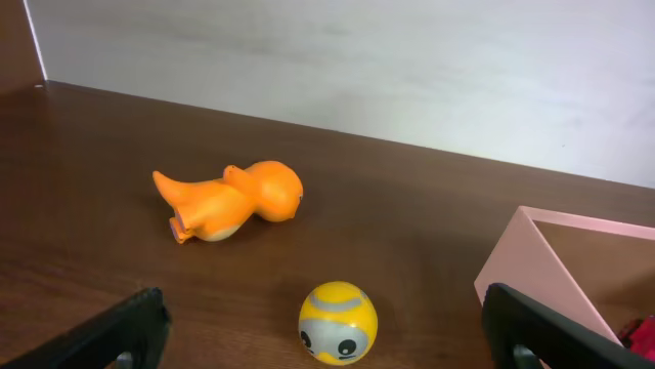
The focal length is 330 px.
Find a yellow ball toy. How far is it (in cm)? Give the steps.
Pixel: (338, 322)
Opposite edges: (299, 323), (377, 323)
Size in pixels = 377 - 299 = 78 px
Physical size ~ 5.7 cm
Depth = focal length * physical size / size in pixels = 330 * 5.7 / 78 = 24.1 cm
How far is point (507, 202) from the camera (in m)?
0.501
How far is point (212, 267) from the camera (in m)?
0.310
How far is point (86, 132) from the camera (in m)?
0.480
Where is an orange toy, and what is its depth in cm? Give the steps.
Pixel: (215, 204)
Opposite edges: (173, 207), (302, 195)
Size in pixels = sqrt((302 - 173)**2 + (207 - 195)**2) = 130 px
Physical size ~ 12.9 cm
Depth = focal length * physical size / size in pixels = 330 * 12.9 / 130 = 32.7 cm
